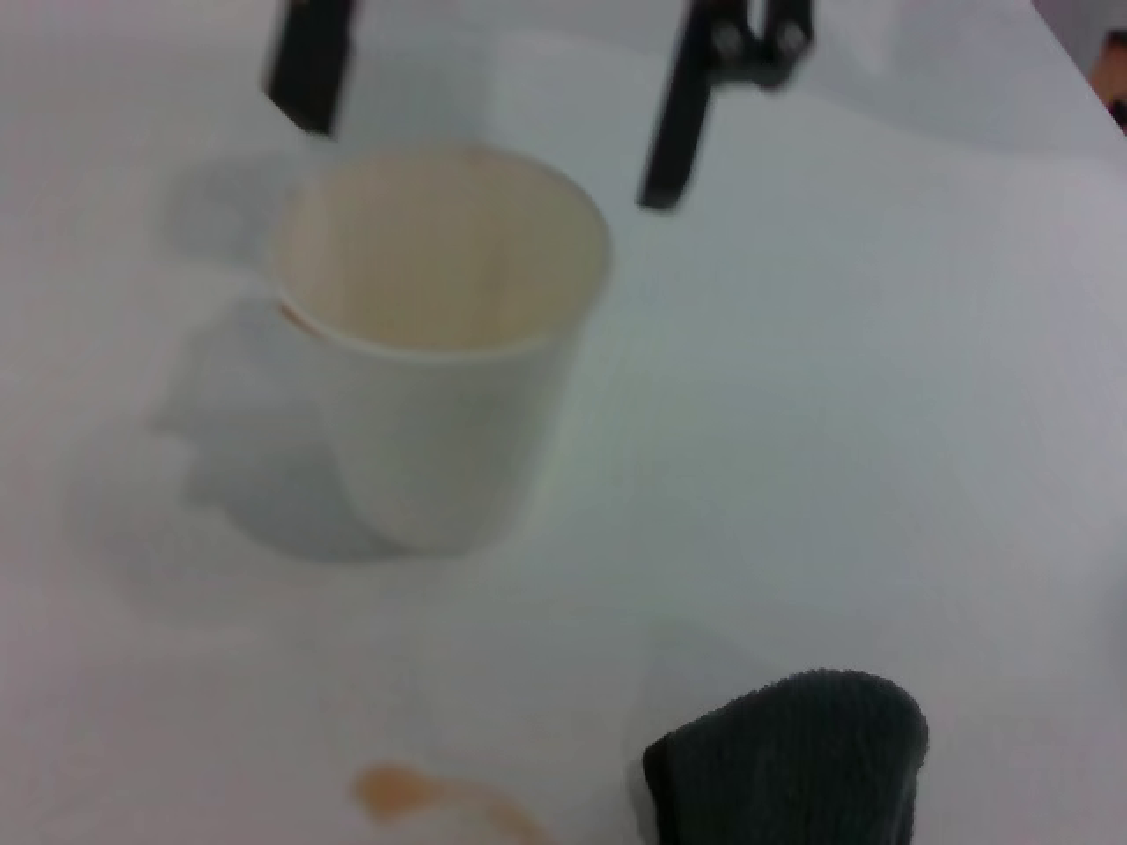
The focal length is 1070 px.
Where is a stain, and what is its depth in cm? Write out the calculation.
Pixel: (397, 793)
Edges: (354, 788), (528, 815)
Span in pixels = √((528 - 354)² + (815 - 788)²) = 176 px
Physical span ≈ 3.7 cm
Depth = focal length × physical span / span in pixels = 1070 × 3.7 / 176 = 22.5 cm
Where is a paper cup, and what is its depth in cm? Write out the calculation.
Pixel: (441, 273)
Edges: (352, 499), (479, 150)
Span in pixels = √((479 - 352)² + (499 - 150)²) = 371 px
Physical span ≈ 9.0 cm
Depth = focal length × physical span / span in pixels = 1070 × 9.0 / 371 = 26.0 cm
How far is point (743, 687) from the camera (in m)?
0.252
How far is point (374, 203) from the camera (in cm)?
23.6
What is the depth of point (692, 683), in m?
0.252
